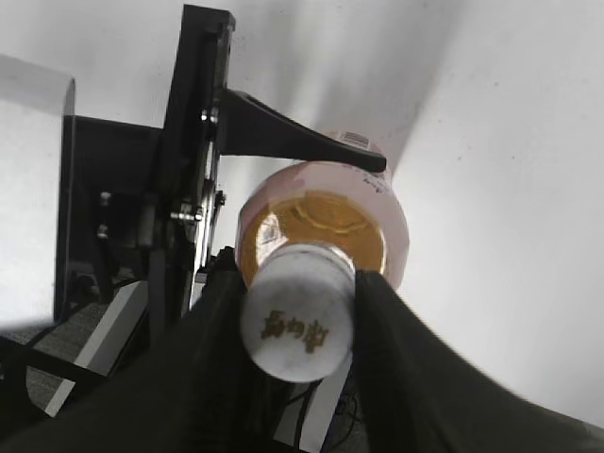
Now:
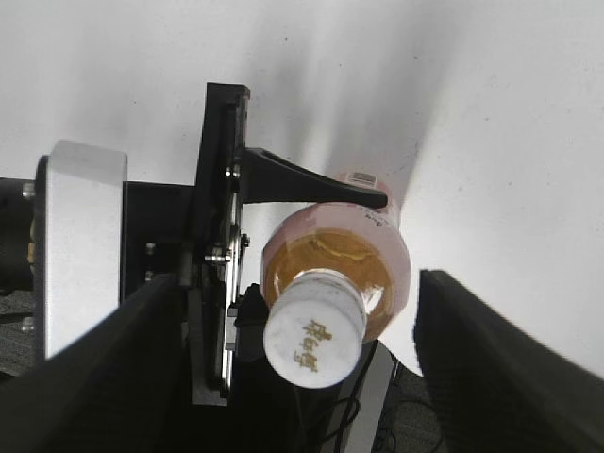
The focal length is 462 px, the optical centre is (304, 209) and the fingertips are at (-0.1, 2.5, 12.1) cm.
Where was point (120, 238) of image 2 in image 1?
[60, 183]
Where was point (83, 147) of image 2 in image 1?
[15, 63]
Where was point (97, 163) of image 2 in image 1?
[31, 86]
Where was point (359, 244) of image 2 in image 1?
[354, 213]
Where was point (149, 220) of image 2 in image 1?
[105, 164]
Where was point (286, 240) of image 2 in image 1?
[269, 201]
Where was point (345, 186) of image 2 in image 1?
[339, 144]
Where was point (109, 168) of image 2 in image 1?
[47, 92]
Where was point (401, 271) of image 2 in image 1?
[400, 247]
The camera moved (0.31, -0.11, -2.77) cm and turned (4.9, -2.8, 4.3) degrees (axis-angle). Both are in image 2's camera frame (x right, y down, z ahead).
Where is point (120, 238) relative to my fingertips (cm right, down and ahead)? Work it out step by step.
In image 1: (60, 183)
Lens distortion: small
Without the rotation = (60, 183) rotated by (-4.9, 2.8, -4.3) degrees = (88, 240)
Disparity in x = 88 - 120 = -32 px
Pixels from centre = 88 - 304 = -216 px
Depth = (focal length * move right - pixels from centre * move ahead) / disparity = (462 * 0.31 - (-216) * (-2.77)) / (-32) = (143.22 - 598.32) / (-32) = -455.1 / (-32) = 14.2 cm
Right of the camera = (x - centre x) * depth / focal length = (120 - 304) * 14.2 / 462 = -5.7 cm
Down from the camera = (y - centre y) * depth / focal length = (238 - 209) * 14.2 / 462 = 0.9 cm
Offset = (right, down, depth) - fingertips = (-5.7, 0.9, 14.2) - (-0.1, 2.5, 12.1) = (-5.6, -1.6, 2.1) cm
Between the fingers? no
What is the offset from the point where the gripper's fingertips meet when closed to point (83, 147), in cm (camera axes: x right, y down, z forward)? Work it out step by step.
In image 1: (15, 63)
Lens distortion: small
Without the rotation = (15, 63) rotated by (-4.9, 2.8, -4.3) degrees = (43, 129)
Disparity in x = 43 - 83 = -40 px
Pixels from centre = 43 - 304 = -261 px
Depth = (focal length * move right - pixels from centre * move ahead) / disparity = (462 * 0.31 - (-261) * (-2.77)) / (-40) = (143.22 - 722.97) / (-40) = -579.75 / (-40) = 14.5 cm
Right of the camera = (x - centre x) * depth / focal length = (83 - 304) * 14.5 / 462 = -6.9 cm
Down from the camera = (y - centre y) * depth / focal length = (147 - 209) * 14.5 / 462 = -1.9 cm
Offset = (right, down, depth) - fingertips = (-6.9, -1.9, 14.5) - (-0.1, 2.5, 12.1) = (-6.8, -4.4, 2.4) cm
Between the fingers? no
